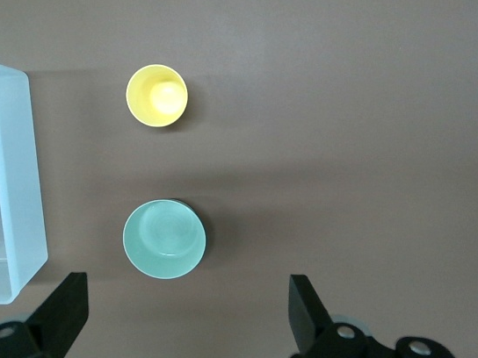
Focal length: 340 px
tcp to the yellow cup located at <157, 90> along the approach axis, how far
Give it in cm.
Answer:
The yellow cup located at <157, 90> is 34 cm ahead.
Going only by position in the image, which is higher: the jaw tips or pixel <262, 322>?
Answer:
The jaw tips are higher in the image.
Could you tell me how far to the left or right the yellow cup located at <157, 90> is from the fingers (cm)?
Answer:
Just about 7 cm to the left.
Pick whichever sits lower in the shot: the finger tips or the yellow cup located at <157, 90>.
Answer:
In the shot, the finger tips appear lower than the yellow cup located at <157, 90>.
